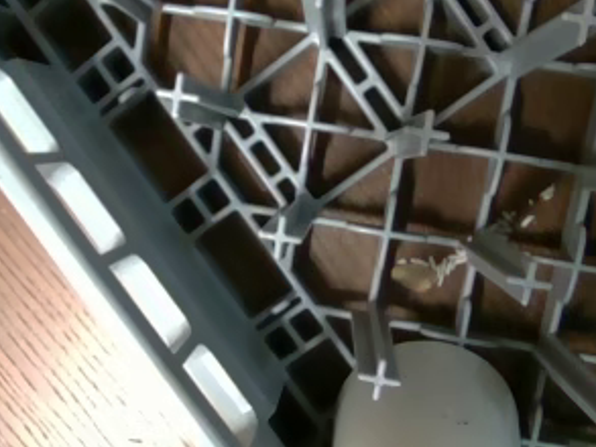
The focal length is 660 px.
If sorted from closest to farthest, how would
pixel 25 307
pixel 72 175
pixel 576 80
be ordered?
1. pixel 72 175
2. pixel 576 80
3. pixel 25 307

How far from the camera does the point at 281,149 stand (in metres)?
0.28

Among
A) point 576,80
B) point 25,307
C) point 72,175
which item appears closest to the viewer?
point 72,175

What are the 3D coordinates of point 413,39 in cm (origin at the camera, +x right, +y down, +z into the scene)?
(4.5, -7.2, 26.7)

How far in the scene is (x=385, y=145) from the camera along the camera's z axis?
0.923 ft

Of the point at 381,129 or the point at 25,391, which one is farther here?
the point at 25,391

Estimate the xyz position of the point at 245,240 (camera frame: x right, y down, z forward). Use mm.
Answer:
(-24, 8, 290)

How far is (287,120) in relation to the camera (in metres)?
0.28

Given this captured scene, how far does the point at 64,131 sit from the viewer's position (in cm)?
24.4

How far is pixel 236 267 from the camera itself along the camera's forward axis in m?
0.29

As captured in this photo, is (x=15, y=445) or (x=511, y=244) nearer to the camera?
(x=511, y=244)

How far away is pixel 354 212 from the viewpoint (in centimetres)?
28.7

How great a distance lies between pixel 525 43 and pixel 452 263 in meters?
0.10

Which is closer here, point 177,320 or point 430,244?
point 177,320

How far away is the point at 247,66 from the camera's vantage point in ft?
0.93

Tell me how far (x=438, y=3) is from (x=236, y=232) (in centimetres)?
12.4

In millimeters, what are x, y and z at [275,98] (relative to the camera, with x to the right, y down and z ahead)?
(-10, -52, 281)

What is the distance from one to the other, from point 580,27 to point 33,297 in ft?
0.83

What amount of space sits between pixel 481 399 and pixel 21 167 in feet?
0.58

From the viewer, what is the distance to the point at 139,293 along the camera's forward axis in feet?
0.75

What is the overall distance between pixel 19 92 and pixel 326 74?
4.72 inches

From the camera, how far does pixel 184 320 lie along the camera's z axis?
0.766 feet

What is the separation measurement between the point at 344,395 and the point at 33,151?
14.7 cm
